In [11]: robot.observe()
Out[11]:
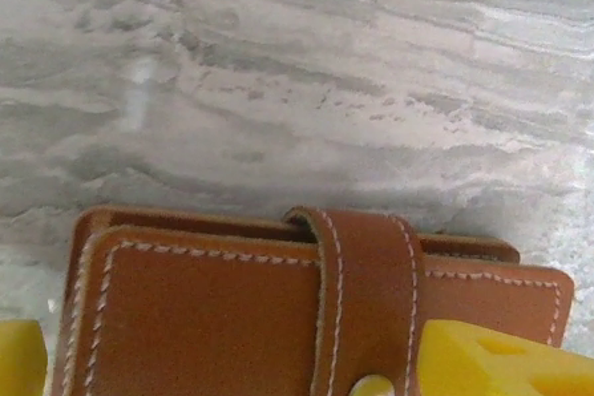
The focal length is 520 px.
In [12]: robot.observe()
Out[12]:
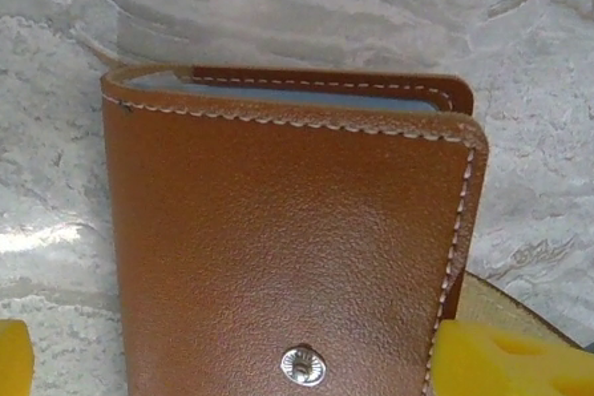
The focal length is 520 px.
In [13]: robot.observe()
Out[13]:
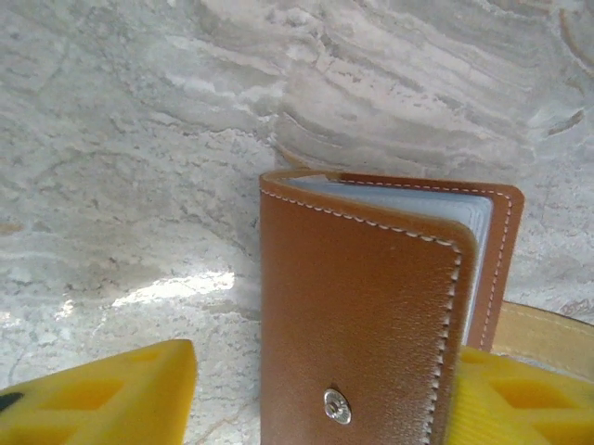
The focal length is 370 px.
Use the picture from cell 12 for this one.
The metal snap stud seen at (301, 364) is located 2 cm from the end effector's fingertips.
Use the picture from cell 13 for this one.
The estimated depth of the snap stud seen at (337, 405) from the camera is 9 cm.
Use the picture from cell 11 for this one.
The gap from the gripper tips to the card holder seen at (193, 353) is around 1 cm.
